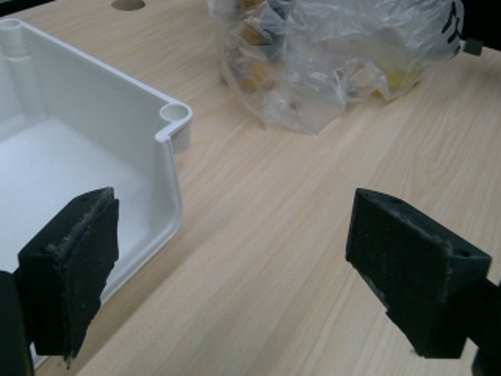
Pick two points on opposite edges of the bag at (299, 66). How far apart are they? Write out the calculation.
True size ≈ 21.0 cm
Opposite edges: (221, 66), (434, 66)
Apparent size = 434 - 221 = 213 px
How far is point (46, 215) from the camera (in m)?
0.24
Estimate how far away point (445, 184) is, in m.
0.29
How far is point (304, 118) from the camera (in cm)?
31.4
